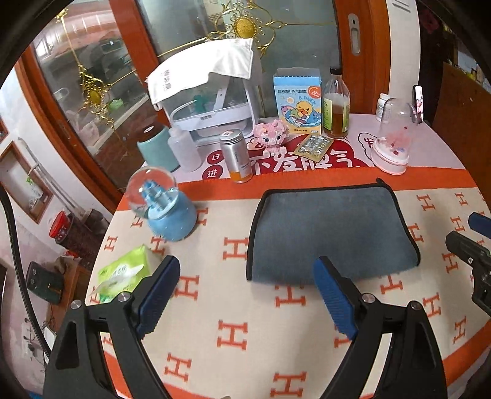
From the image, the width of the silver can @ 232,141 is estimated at 2 inches.
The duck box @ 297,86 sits 15 inches from the camera.
